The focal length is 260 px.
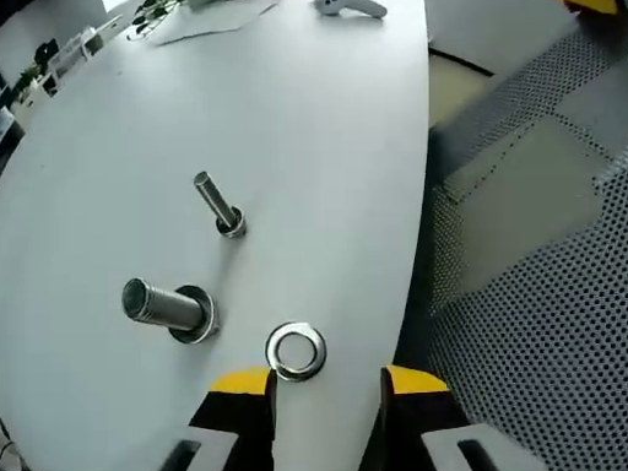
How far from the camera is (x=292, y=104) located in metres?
0.229

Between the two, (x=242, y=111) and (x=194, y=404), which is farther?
(x=242, y=111)

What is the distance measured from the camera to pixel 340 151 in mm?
201

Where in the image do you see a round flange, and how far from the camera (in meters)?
(168,309), 0.106 meters

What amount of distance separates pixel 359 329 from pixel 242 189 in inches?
5.11

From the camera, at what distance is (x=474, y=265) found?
0.147 meters

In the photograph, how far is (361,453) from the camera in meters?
0.114

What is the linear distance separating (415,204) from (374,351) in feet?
0.351

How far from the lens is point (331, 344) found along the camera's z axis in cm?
14.4

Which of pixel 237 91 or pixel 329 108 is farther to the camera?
pixel 237 91

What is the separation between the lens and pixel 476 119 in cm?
16.5

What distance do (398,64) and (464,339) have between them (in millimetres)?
312

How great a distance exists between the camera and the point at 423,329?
16.0 cm

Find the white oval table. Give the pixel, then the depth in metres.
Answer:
[285, 117], 0.221 metres

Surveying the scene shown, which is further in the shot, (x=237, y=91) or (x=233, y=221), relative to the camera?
(x=237, y=91)

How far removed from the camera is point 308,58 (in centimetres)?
27.1

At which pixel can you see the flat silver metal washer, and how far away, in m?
(296, 351), 0.142 m

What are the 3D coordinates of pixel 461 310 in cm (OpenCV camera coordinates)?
(9.3, 4.6, 14.0)

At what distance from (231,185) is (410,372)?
0.173 m

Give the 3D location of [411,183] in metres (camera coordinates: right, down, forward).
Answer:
(0.074, -0.041, 0.187)

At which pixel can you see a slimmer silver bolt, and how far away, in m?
[218, 206], 0.141 m
